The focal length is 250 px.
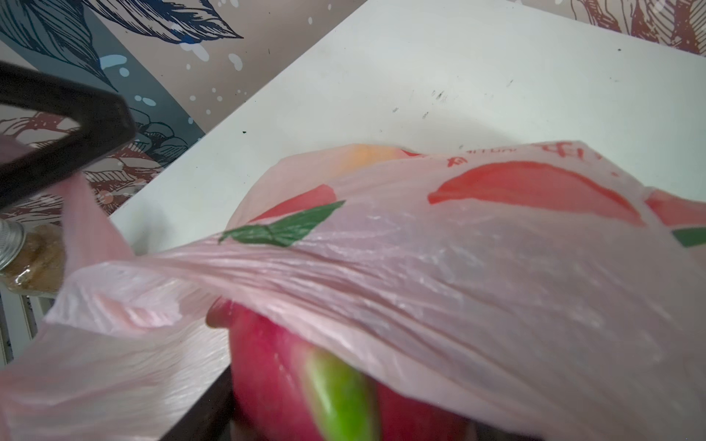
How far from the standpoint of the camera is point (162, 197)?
33.7cm

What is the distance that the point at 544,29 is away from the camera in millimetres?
352

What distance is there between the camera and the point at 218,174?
1.106 ft

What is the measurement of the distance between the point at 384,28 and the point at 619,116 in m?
0.337

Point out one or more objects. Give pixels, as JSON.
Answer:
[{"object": "orange fruit", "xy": [367, 154]}, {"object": "magenta dragon fruit", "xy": [275, 374]}]

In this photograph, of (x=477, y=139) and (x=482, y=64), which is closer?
(x=477, y=139)

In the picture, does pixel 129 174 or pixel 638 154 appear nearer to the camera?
pixel 638 154

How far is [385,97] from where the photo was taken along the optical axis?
0.348m

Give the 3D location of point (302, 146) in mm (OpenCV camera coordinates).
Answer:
(-66, -88, 333)

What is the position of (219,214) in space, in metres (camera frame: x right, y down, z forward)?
(-0.166, -0.002, 0.309)

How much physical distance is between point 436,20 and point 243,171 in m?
0.374

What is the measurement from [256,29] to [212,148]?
0.210 meters

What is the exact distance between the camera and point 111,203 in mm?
396

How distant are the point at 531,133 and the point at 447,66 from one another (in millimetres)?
146

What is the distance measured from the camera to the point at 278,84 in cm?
39.5

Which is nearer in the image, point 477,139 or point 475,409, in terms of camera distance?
point 475,409

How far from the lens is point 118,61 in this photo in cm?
31.6

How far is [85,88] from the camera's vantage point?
0.086 m
